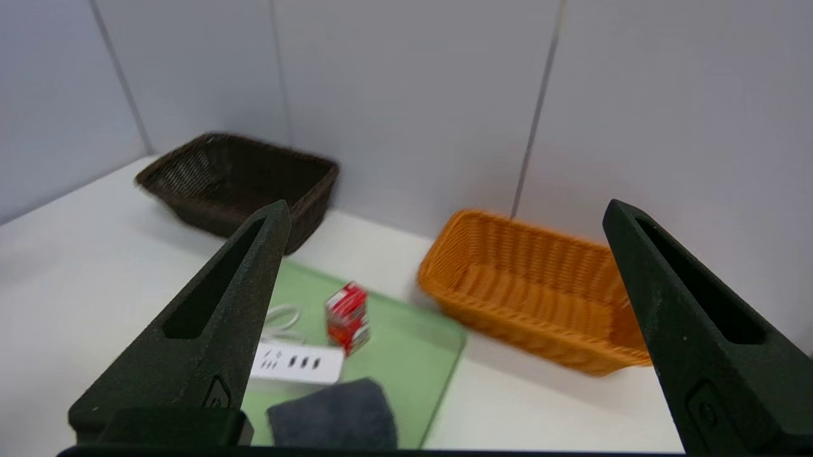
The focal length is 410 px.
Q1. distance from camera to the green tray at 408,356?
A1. ~20.5 inches.

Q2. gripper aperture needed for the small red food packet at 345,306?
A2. ~1.9 inches.

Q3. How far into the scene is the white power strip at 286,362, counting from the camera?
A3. ~18.6 inches.

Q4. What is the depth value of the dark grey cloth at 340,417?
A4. ~15.9 inches.

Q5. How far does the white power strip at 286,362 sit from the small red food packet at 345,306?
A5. ~3.7 inches.

